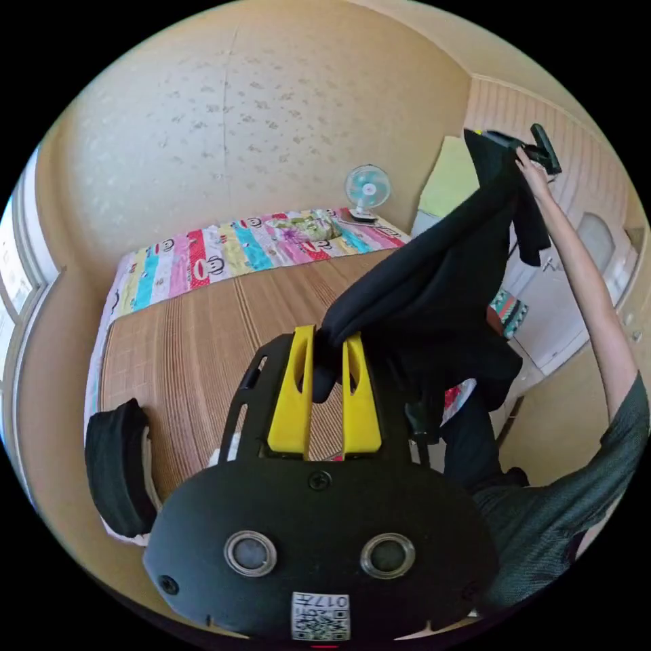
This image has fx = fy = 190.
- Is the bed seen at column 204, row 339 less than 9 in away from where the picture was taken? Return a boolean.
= False
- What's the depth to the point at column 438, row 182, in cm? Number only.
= 140.6
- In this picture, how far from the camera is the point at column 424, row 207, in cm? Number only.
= 164.1
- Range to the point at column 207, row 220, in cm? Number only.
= 100.6
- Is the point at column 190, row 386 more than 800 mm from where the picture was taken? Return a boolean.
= False
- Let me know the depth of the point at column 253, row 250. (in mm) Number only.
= 907
